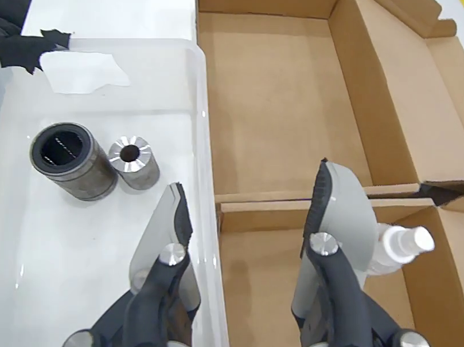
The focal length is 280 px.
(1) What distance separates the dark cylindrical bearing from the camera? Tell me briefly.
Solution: Looks like 225 mm.
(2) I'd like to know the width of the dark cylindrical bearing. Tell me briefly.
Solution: 52 mm or so.
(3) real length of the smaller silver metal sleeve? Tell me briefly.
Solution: It measures roughly 58 mm.
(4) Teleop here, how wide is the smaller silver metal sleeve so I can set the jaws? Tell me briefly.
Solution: I'd put it at 36 mm.
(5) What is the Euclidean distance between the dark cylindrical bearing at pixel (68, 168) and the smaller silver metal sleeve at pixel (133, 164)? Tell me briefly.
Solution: It's about 51 mm.
